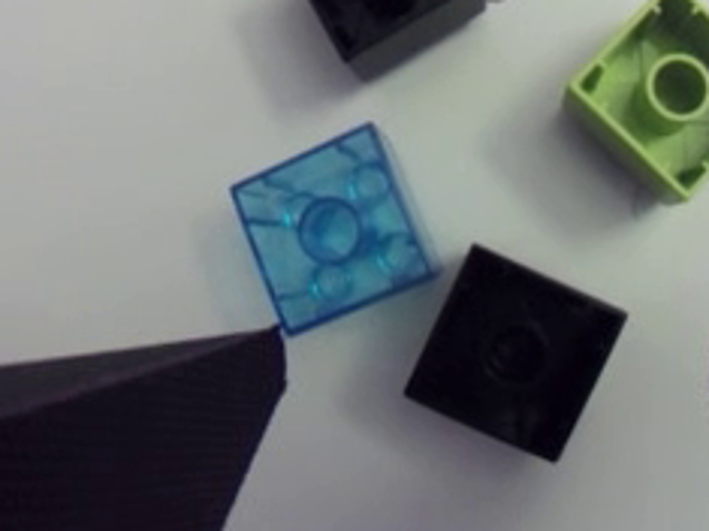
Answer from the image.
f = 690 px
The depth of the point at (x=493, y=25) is 142 millimeters.
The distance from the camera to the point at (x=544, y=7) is 139 millimeters.
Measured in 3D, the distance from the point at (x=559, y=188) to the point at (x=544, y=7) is 41 millimeters.
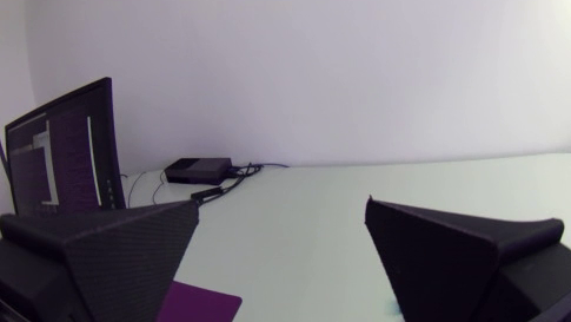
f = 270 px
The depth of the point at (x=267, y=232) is 609 millimeters.
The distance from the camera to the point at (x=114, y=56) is 942 millimeters.
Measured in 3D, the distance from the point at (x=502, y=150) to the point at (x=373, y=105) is 495 millimeters.
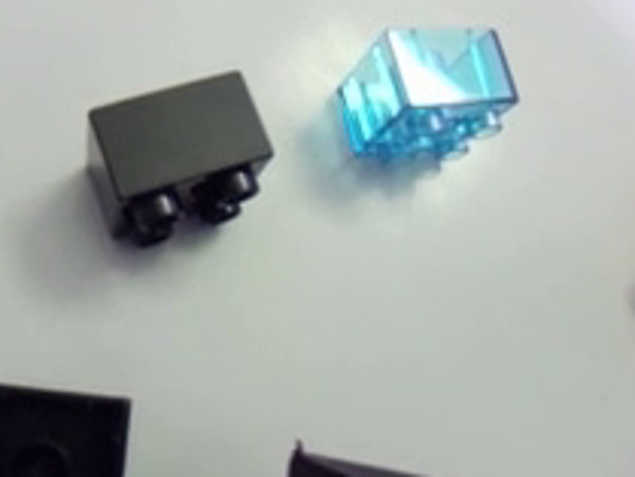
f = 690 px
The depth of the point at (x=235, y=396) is 149 millimeters.
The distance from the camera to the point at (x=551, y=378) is 177 millimeters.
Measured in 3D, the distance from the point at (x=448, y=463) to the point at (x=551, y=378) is 39 millimeters.
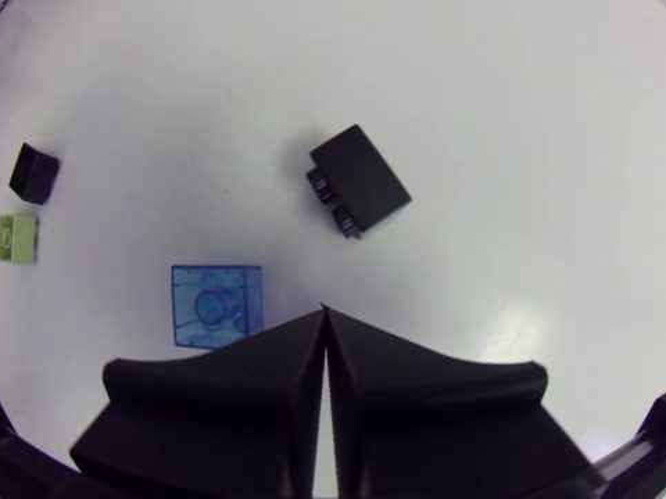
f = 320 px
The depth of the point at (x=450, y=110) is 125 millimeters.
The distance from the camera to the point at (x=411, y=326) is 122 millimeters.
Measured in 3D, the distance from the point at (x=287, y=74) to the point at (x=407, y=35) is 63 millimeters.
